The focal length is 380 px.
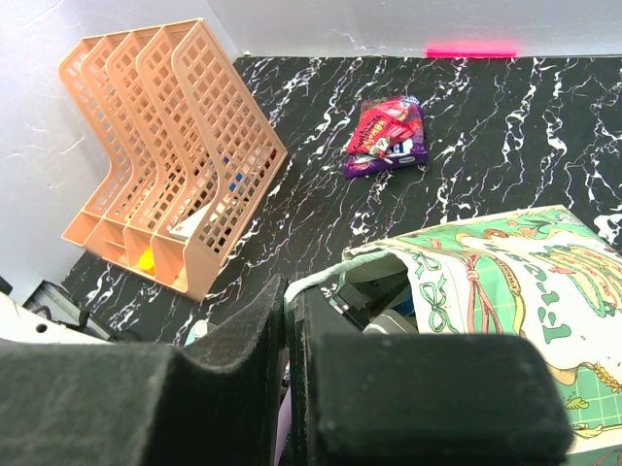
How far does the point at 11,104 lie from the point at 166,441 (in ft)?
2.871

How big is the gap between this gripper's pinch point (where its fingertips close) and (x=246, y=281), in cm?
46.6

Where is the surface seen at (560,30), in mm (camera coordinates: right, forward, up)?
(381, 580, 316)

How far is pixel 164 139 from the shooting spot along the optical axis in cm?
67.7

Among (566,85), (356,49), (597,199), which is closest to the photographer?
(597,199)

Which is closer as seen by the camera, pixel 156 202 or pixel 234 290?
pixel 234 290

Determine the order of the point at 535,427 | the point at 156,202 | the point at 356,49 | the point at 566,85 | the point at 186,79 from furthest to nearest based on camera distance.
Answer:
the point at 356,49
the point at 156,202
the point at 566,85
the point at 186,79
the point at 535,427

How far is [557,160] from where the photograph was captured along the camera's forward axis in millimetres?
502

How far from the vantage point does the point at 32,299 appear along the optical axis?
0.802 meters

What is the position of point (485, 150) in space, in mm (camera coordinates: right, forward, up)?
(253, 553, 125)

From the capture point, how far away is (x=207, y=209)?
0.595 m

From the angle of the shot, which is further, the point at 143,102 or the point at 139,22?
the point at 139,22

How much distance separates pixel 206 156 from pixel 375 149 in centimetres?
30.4

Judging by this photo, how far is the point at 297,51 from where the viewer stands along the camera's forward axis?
89.4 cm

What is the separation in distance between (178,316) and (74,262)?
0.391 m

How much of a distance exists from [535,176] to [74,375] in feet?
1.885

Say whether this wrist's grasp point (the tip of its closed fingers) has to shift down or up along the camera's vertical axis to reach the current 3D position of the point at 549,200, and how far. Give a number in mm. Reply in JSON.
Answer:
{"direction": "up", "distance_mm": 62}

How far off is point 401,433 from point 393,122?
599 mm

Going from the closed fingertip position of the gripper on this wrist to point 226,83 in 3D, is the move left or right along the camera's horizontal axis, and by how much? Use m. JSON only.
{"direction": "left", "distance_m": 0.120}

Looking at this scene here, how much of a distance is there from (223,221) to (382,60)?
1.487 ft

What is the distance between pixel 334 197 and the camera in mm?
620

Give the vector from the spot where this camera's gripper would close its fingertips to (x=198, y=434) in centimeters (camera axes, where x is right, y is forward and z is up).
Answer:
(-0.6, -10.2, -0.8)

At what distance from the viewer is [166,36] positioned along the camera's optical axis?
556 millimetres

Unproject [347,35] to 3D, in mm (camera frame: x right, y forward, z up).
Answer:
(75, 796, 422)

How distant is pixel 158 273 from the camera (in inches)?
24.45

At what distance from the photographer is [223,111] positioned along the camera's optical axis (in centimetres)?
57.7

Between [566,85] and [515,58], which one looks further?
[515,58]
